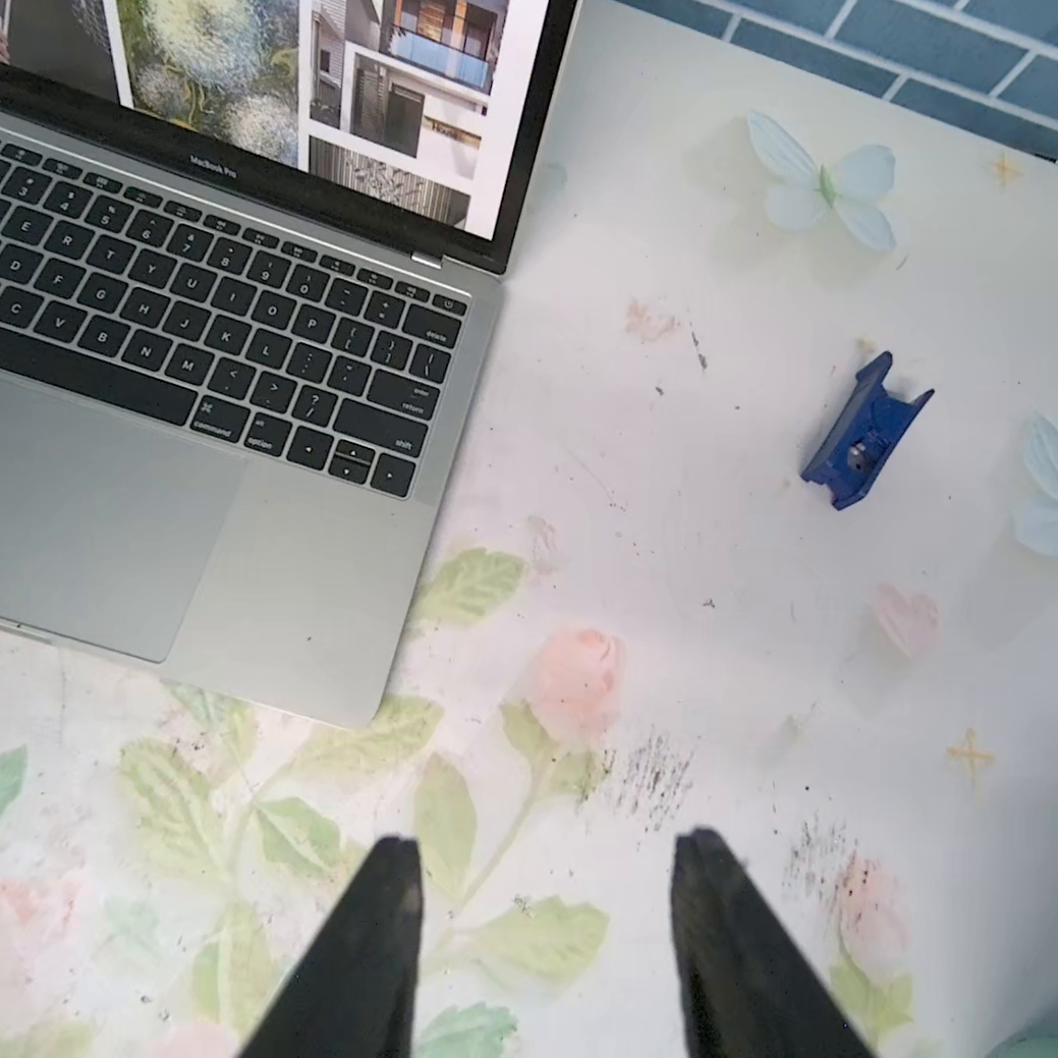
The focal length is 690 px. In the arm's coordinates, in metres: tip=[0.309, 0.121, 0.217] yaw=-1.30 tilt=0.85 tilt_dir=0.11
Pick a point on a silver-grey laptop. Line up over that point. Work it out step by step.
Silver-grey laptop: at (19, 492)
Where the gripper would land: (441, 791)
Error right in the picture ≈ -0.183 m
Error up in the picture ≈ 0.106 m
Picture right, in the arm's axes = (cos(yaw), sin(yaw)) = (cos(-1.30), sin(-1.30)) = (0.267, -0.964)
Picture up, in the arm's axes = (-sin(yaw), cos(yaw)) = (0.964, 0.267)
Move = error right * picture right + error up * picture up = -0.183 * (0.267, -0.964) + 0.106 * (0.964, 0.267) = (0.053, 0.205) m
Goal = tip + move = (0.309, 0.121) + (0.053, 0.205) = (0.362, 0.326) m
Distance to move = sqrt(0.053^2 + 0.205^2) = 0.212 m
Lined up before the move (within 0.02 m)? 0.212 >= 0.02, so no
